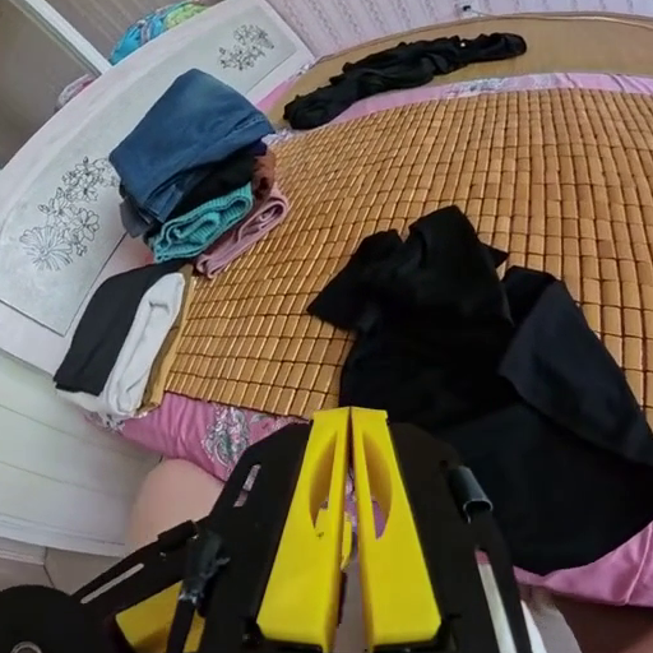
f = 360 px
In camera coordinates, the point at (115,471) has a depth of 115.3 centimeters.
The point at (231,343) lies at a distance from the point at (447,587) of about 63.0 centimeters.
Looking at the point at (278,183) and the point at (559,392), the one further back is the point at (278,183).
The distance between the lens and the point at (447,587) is 5.2 centimeters.
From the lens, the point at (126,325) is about 66.6 centimeters away.
